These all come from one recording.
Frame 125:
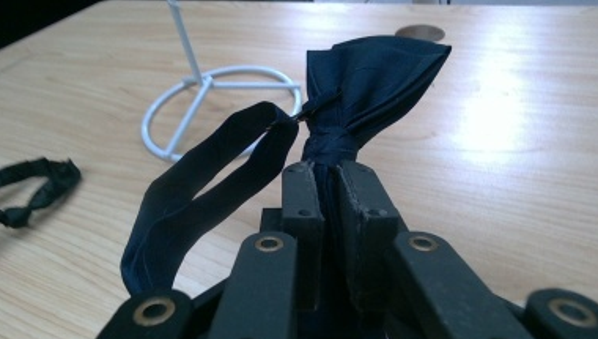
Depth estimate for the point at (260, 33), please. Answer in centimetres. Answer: Approximately 40.4 centimetres.
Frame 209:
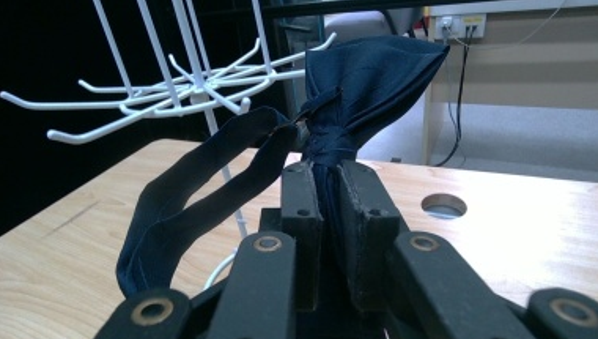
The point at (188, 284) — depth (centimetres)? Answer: Approximately 34.7 centimetres.
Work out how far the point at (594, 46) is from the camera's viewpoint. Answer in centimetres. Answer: Approximately 112.3 centimetres.
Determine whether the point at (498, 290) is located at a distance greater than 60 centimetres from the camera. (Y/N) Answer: N.
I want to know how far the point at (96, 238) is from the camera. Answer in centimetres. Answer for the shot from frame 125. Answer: Approximately 21.0 centimetres.
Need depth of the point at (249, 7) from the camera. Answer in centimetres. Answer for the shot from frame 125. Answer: Approximately 47.6 centimetres.
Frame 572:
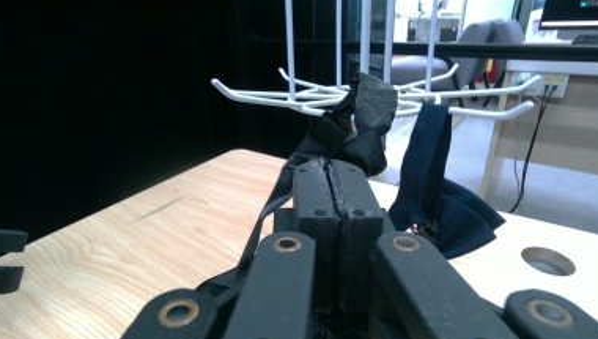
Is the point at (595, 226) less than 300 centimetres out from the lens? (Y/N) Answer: Y.
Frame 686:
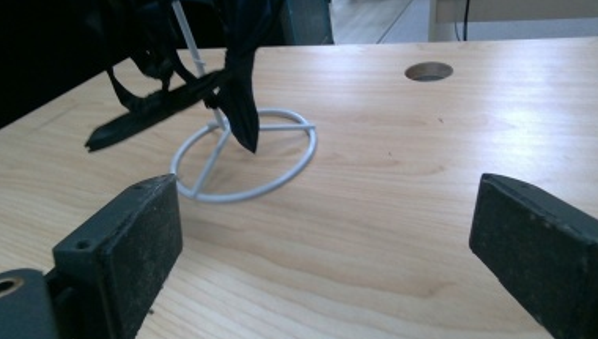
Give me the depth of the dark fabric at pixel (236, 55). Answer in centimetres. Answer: Approximately 21.3 centimetres.
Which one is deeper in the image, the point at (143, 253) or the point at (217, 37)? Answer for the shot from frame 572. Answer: The point at (217, 37).
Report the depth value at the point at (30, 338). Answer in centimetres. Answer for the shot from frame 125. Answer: Approximately 16.9 centimetres.
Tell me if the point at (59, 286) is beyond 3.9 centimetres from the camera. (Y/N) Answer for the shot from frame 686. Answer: Y.
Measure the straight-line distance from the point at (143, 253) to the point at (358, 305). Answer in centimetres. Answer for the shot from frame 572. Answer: Approximately 39.5 centimetres.
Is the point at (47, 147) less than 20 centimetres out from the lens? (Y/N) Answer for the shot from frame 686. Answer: N.
